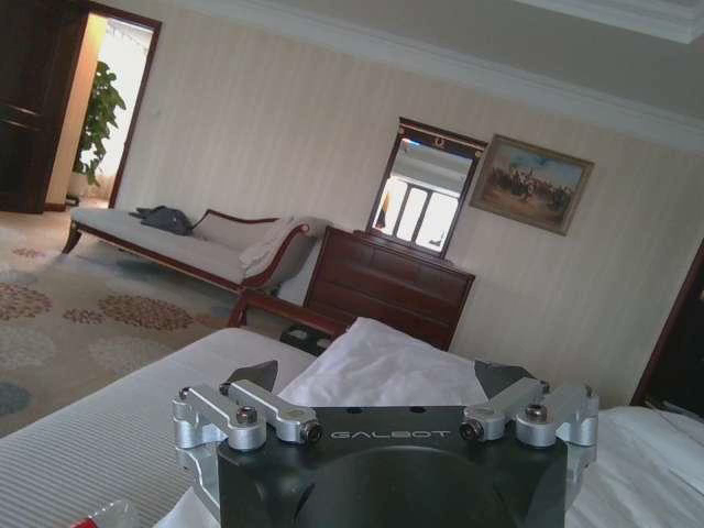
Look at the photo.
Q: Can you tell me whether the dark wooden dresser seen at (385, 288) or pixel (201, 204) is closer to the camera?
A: The dark wooden dresser seen at (385, 288), by the look of it.
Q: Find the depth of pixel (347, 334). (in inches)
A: Close to 61.8in.
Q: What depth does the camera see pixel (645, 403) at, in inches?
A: Roughly 130.7in from the viewpoint.
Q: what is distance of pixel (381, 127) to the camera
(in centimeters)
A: 361.9cm or so.
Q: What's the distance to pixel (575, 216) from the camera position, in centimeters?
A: Approximately 344.7cm.
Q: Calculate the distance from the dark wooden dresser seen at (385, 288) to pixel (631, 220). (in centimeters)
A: The distance is about 202.1cm.
